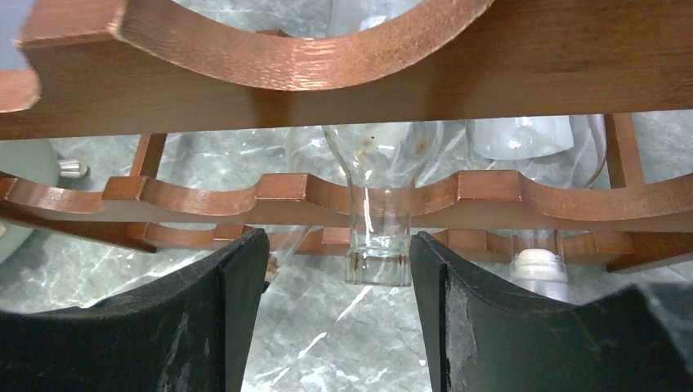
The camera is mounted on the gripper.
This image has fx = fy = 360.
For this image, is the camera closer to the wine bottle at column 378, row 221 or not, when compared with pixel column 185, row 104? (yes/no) No
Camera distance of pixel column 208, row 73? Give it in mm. Approximately 76 mm
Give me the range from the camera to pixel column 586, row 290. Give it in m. Approximately 0.263 m
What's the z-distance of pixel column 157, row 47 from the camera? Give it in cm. Approximately 7.2 cm
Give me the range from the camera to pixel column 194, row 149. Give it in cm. Approximately 38.5 cm
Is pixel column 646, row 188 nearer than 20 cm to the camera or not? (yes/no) Yes
